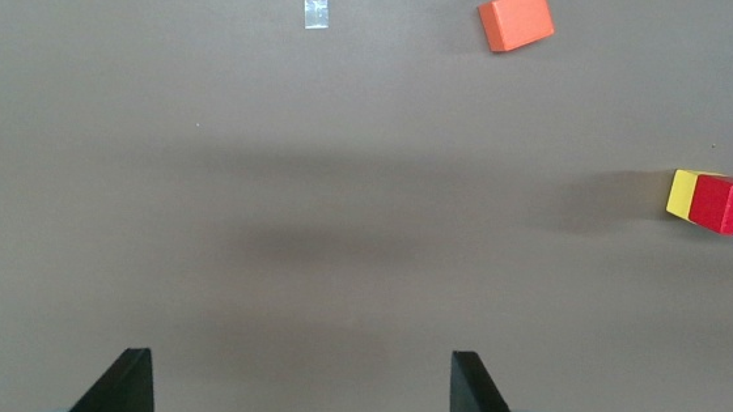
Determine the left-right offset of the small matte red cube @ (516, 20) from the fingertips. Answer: right 18.0 centimetres
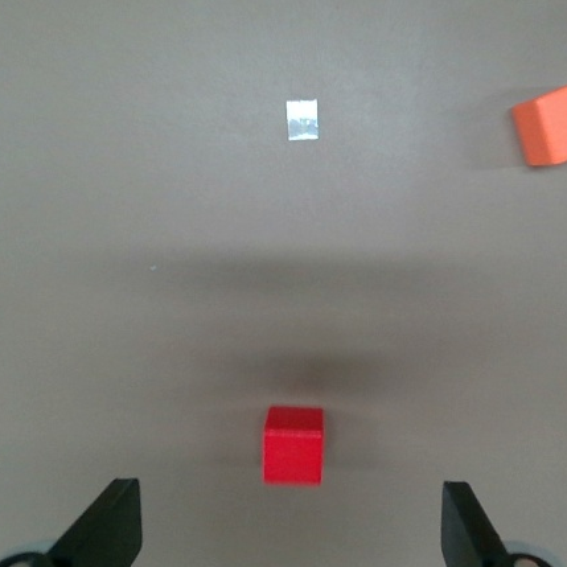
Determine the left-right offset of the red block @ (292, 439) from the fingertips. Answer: left 1.7 centimetres
